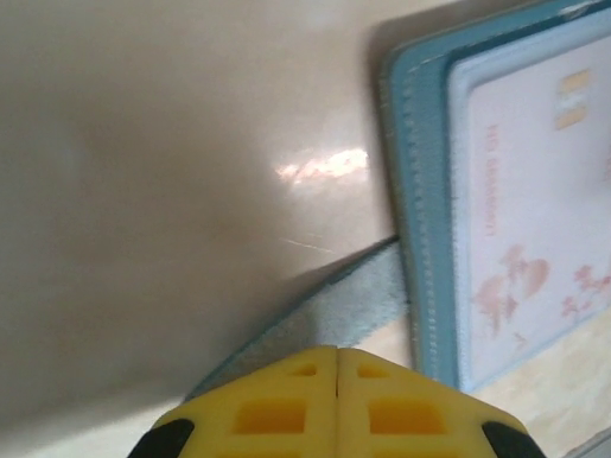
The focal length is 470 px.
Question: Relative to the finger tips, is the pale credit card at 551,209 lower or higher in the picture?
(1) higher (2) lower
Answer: 1

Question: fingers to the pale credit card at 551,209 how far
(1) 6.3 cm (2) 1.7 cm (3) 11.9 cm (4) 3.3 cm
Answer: 1

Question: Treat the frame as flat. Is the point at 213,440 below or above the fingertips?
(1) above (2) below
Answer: 2

